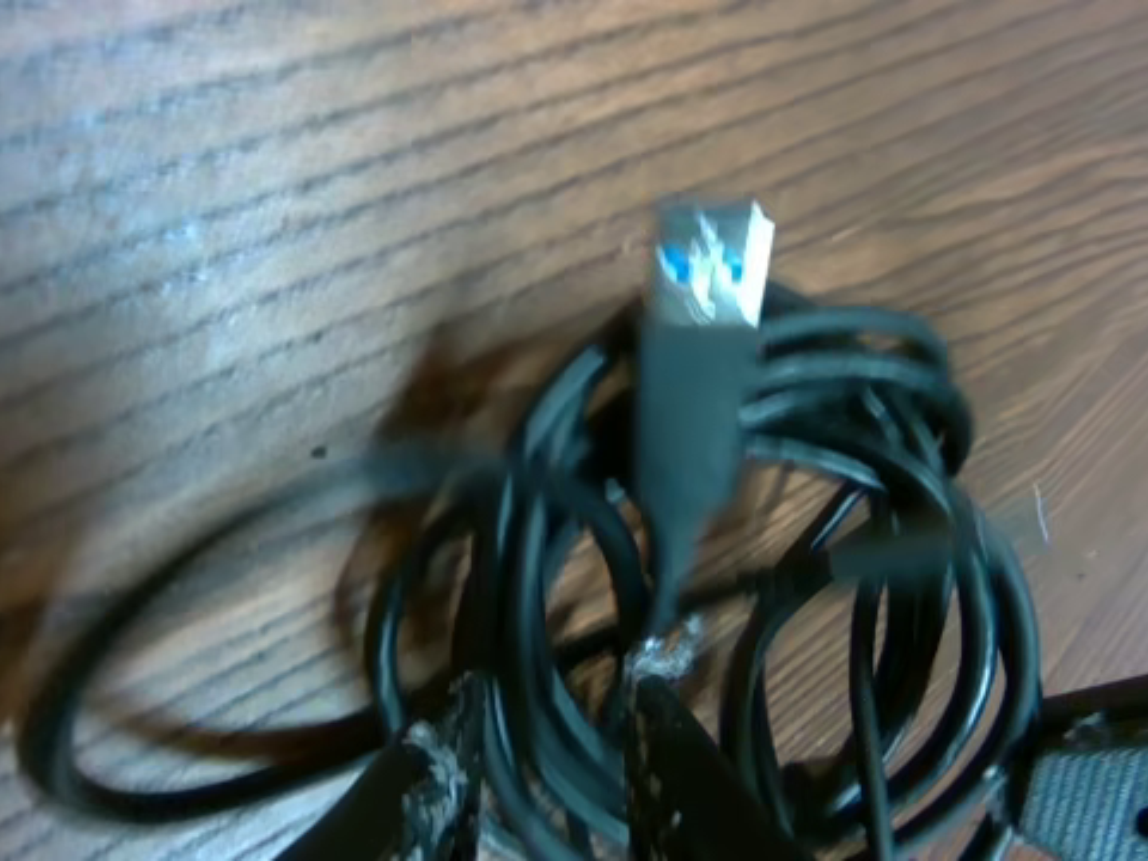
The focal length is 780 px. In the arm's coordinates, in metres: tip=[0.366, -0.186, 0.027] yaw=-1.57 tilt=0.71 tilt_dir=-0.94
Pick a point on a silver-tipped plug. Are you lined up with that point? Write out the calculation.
Silver-tipped plug: at (716, 235)
Spot straight below the gripper: (424, 625)
Error right in the picture ≈ 0.033 m
Error up in the picture ≈ 0.062 m
Picture right, in the arm's axes = (cos(yaw), sin(yaw)) = (cos(-1.57), sin(-1.57)) = (0.001, -1.000)
Picture up, in the arm's axes = (-sin(yaw), cos(yaw)) = (1.000, 0.001)
Move = error right * picture right + error up * picture up = 0.033 * (0.001, -1.000) + 0.062 * (1.000, 0.001) = (0.062, -0.033) m
New position = tip + move = (0.366, -0.186) + (0.062, -0.033) = (0.428, -0.219) m
Length of the move = sqrt(0.062^2 + (-0.033)^2) = 0.070 m
Lined up (within 0.02 m)? 0.070 >= 0.02, so no
